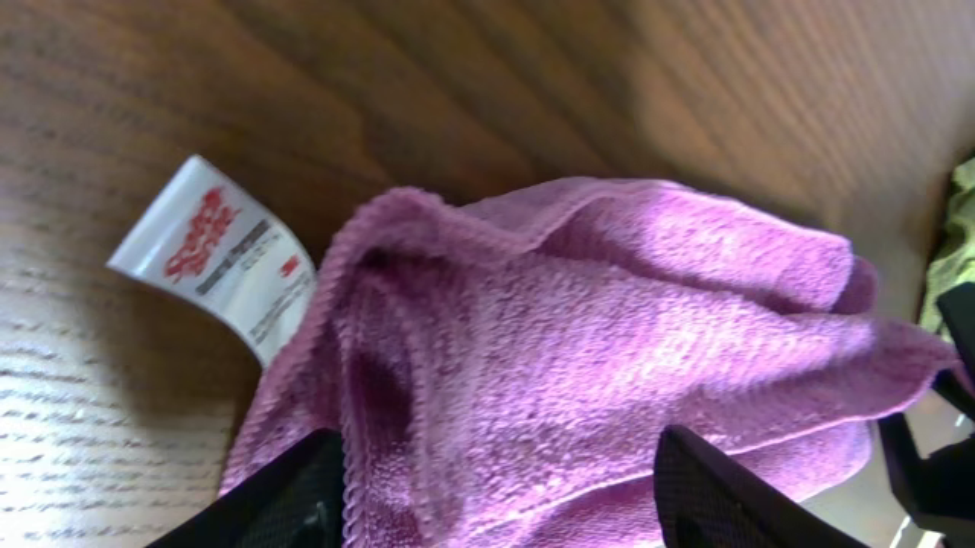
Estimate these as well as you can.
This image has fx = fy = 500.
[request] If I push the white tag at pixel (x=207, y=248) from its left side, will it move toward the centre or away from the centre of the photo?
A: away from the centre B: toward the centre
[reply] B
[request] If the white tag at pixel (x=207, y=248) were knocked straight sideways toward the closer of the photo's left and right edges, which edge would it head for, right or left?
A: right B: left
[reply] B
